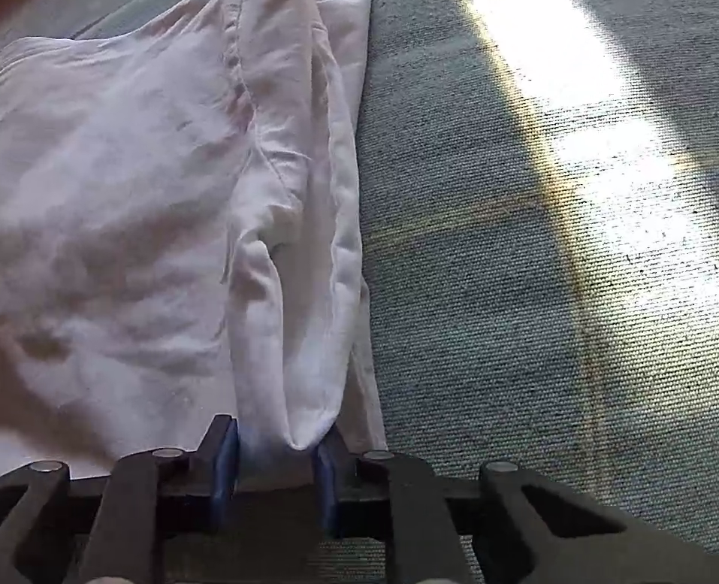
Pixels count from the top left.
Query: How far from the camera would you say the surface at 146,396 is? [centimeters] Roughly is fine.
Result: 19 cm
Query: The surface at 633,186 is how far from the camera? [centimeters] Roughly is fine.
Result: 18 cm
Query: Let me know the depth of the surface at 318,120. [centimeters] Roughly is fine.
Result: 18 cm
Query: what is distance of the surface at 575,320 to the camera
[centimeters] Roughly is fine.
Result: 17 cm
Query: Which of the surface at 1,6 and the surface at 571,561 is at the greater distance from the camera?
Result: the surface at 1,6
